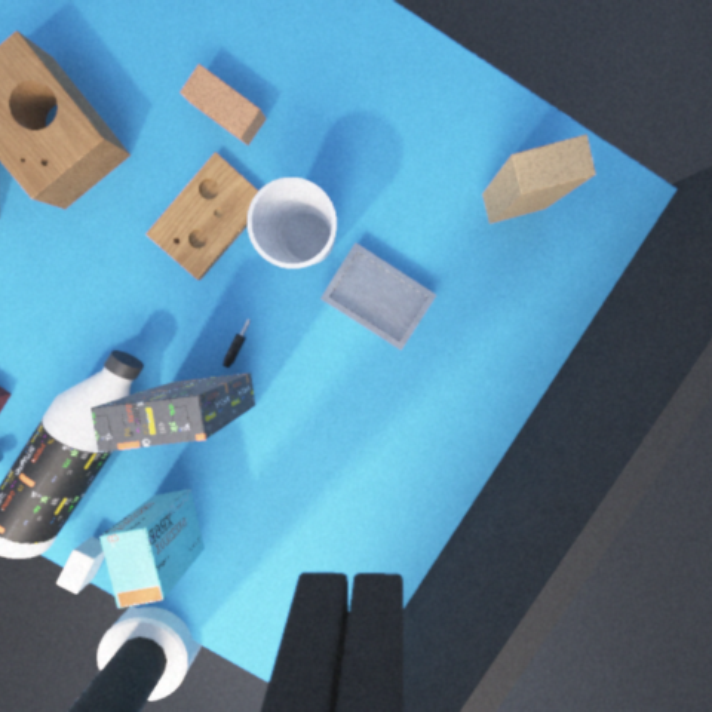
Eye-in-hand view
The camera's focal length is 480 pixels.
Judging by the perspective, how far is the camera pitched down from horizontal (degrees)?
83

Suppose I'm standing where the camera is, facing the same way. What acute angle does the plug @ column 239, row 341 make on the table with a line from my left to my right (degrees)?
63

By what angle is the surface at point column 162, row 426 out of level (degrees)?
0

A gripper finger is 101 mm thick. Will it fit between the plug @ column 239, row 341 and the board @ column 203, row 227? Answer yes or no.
no

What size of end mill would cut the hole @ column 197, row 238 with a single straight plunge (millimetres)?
18

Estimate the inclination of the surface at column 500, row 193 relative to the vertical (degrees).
0

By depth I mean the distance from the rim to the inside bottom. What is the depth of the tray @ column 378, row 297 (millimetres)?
8

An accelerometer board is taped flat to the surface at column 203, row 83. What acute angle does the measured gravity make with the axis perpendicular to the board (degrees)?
0

